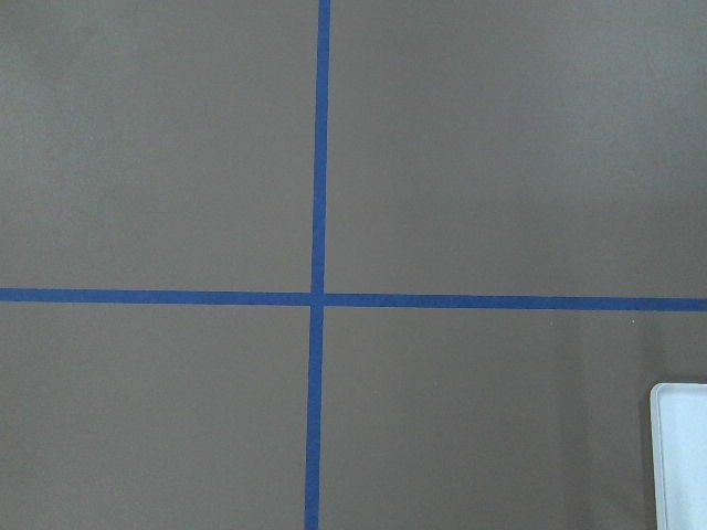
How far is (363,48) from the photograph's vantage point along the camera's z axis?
43.1 cm

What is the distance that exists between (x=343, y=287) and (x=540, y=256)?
0.157 meters

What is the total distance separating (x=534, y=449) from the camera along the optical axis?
37.6 centimetres

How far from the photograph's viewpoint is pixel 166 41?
427 mm

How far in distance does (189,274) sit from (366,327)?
140 millimetres

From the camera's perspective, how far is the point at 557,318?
0.394 m

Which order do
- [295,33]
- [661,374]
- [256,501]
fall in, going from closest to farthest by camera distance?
1. [256,501]
2. [661,374]
3. [295,33]

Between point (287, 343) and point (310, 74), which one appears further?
point (310, 74)

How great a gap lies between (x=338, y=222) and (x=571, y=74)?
23.5 centimetres

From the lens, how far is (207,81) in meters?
0.421

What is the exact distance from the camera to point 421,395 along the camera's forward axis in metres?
0.380

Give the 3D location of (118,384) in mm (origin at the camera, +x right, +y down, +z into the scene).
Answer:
(-172, 85, 375)

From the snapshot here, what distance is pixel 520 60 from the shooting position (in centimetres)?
43.3

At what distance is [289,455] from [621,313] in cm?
27.3

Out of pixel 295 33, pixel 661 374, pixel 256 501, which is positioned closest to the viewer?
pixel 256 501

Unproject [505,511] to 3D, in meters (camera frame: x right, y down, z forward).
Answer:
(0.108, 0.175, 0.367)

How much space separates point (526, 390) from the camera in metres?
0.383

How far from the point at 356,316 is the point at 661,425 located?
0.787 feet

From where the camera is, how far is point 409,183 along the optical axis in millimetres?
410

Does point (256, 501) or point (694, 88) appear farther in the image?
point (694, 88)

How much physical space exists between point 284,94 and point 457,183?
15.9 cm

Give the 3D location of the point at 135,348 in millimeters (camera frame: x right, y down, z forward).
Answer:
(-162, 59, 380)
